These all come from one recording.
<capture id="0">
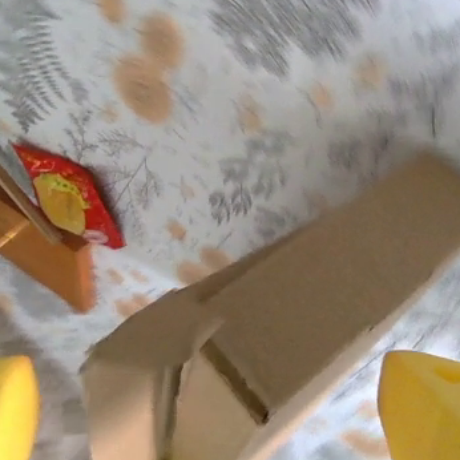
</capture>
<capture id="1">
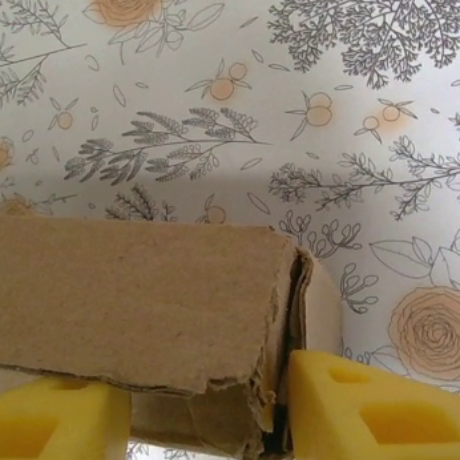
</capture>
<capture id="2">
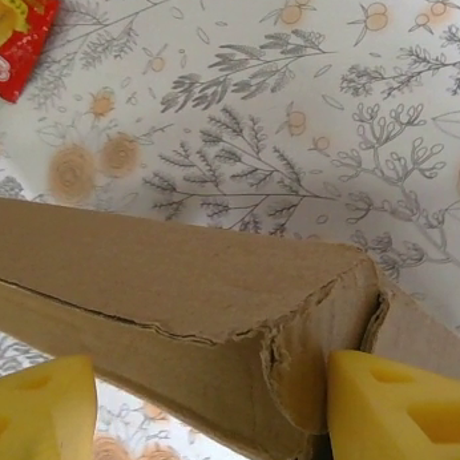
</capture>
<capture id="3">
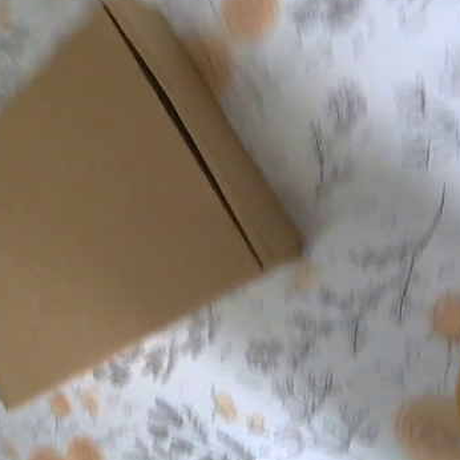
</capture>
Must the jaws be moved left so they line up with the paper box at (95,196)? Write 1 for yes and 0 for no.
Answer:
1
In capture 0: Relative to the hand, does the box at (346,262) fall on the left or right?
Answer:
Right.
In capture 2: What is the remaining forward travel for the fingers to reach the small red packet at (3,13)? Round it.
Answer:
Roughly 32 cm.
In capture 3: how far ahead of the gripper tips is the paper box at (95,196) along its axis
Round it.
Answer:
It's 15 cm.
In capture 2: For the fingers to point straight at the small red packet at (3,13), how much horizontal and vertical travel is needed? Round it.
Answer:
I'd say 14 cm to the left and 2 cm up.
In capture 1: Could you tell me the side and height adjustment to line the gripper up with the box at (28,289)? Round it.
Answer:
3 cm to the left and 1 cm up, then it's aligned.
